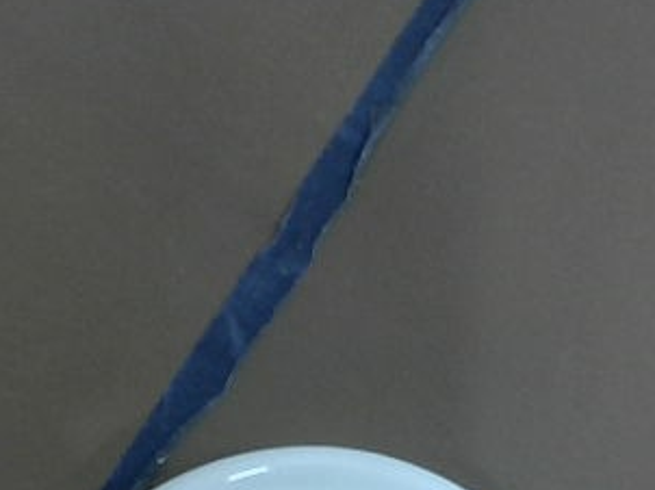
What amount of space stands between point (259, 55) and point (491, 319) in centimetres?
6.7

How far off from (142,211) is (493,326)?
0.231 ft

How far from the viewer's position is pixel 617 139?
199mm

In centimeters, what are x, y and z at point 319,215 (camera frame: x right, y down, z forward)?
(-0.1, -0.6, 19.3)

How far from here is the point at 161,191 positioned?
191 mm

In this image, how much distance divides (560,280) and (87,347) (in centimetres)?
9.1

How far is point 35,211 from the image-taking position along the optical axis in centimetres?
18.9

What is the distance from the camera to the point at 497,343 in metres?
0.193

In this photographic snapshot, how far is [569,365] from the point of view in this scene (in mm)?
194

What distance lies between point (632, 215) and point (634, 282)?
0.51 inches

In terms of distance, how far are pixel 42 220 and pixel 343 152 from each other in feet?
0.192

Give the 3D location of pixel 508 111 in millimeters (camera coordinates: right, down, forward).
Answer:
(35, -25, 198)

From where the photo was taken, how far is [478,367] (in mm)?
193

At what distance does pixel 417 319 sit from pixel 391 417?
19mm

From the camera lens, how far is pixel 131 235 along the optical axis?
7.48 inches

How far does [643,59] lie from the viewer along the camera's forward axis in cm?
20.1

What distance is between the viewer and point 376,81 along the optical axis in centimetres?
19.6

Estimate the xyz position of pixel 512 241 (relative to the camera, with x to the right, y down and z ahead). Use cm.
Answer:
(3.5, -0.1, 19.5)
